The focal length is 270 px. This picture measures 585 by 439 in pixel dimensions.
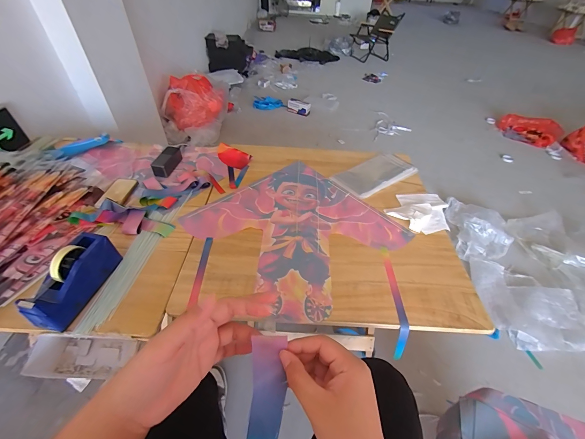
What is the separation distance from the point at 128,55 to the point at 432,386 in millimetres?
2117

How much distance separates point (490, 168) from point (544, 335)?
4.152 ft

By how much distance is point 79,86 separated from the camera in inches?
51.62

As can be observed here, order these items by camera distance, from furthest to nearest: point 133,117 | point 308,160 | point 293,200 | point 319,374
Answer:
point 133,117 > point 308,160 > point 293,200 > point 319,374

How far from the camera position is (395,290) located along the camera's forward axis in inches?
26.72

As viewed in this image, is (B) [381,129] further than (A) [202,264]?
Yes

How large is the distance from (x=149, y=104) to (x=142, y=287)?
4.774 feet

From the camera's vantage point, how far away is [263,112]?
96.91 inches

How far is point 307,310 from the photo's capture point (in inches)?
24.95

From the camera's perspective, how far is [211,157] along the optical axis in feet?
3.437

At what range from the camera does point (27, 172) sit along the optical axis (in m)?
0.803

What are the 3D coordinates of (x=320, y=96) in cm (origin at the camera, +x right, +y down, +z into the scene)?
(27.6, -120.6, 261.5)

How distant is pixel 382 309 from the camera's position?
2.092 feet

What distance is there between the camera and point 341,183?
97.4cm

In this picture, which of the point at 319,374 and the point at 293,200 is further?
the point at 293,200

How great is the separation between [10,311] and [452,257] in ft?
3.688

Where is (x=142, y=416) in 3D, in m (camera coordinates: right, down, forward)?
(-0.132, 0.173, 0.235)

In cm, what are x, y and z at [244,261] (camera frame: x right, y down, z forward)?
(-13.0, 11.4, 72.6)

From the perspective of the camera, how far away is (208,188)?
92.1 cm

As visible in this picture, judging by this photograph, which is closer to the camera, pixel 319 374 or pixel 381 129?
pixel 319 374

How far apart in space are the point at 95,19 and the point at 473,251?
2132 millimetres

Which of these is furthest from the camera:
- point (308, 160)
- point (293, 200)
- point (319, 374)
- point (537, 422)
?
point (308, 160)

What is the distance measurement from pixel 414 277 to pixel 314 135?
67.83 inches
